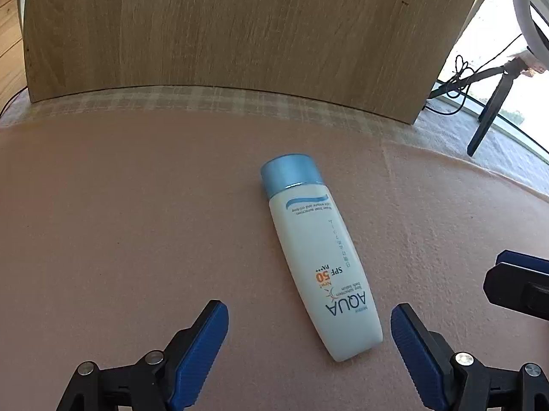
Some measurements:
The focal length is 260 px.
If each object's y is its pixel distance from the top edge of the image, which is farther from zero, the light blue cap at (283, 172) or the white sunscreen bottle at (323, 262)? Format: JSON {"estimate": "the white sunscreen bottle"}
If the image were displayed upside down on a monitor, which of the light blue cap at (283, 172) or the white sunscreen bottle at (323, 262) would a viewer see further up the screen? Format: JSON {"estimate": "the white sunscreen bottle"}
